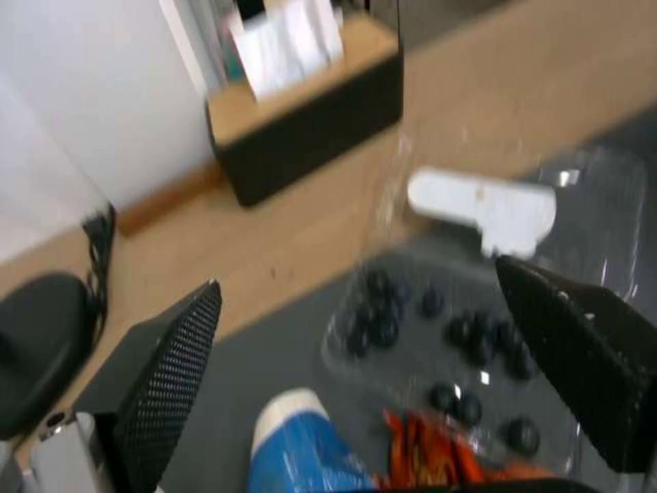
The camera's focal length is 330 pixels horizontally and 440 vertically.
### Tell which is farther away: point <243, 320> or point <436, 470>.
point <243, 320>

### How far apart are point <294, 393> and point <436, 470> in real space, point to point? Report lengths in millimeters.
117

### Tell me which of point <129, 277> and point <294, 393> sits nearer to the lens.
point <294, 393>

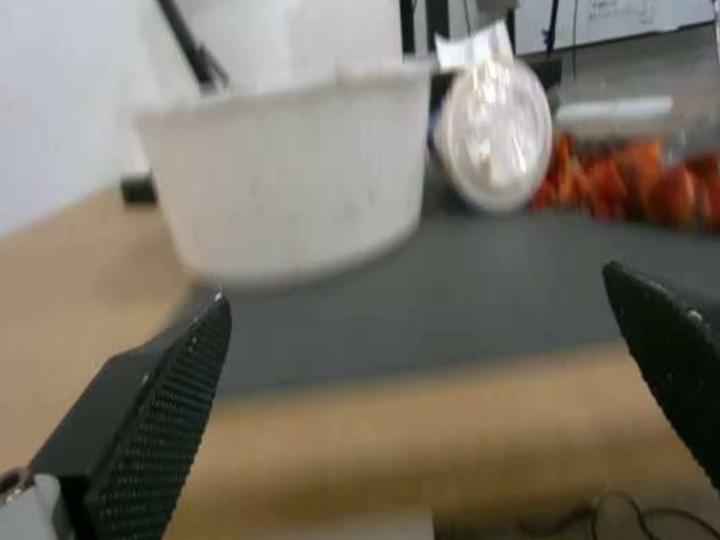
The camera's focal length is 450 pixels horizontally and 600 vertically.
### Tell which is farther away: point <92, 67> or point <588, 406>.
point <92, 67>

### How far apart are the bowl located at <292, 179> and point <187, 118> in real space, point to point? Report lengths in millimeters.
59

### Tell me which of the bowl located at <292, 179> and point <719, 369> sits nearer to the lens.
point <719, 369>

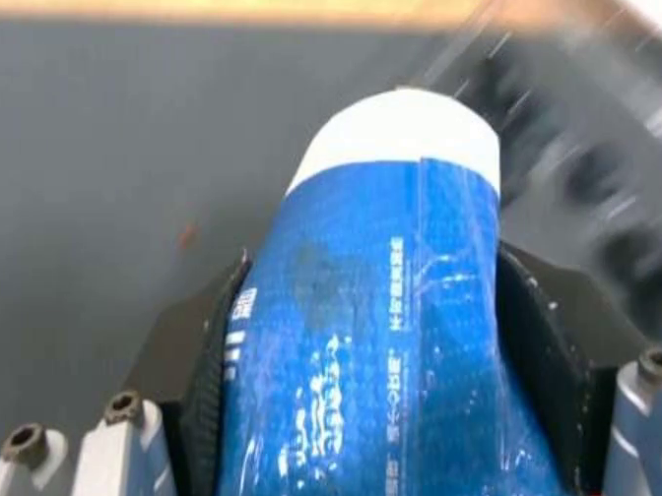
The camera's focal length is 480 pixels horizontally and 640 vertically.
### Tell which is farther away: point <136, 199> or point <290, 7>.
point <290, 7>

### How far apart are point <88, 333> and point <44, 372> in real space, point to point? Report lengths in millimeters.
18

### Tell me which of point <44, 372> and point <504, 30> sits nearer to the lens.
point <44, 372>

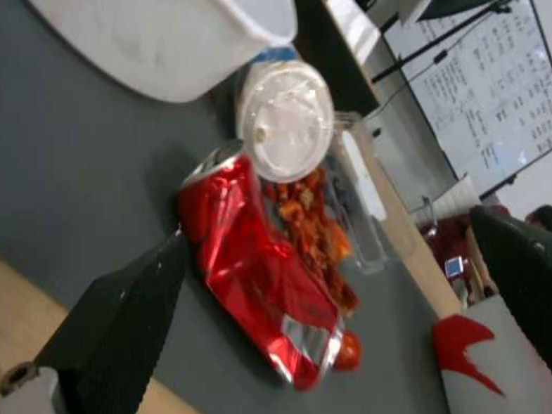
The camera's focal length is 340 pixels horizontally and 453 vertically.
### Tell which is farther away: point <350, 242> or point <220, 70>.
point <350, 242>

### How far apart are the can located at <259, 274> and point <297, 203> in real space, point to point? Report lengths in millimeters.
117

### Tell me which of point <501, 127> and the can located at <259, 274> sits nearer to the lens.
can located at <259, 274>

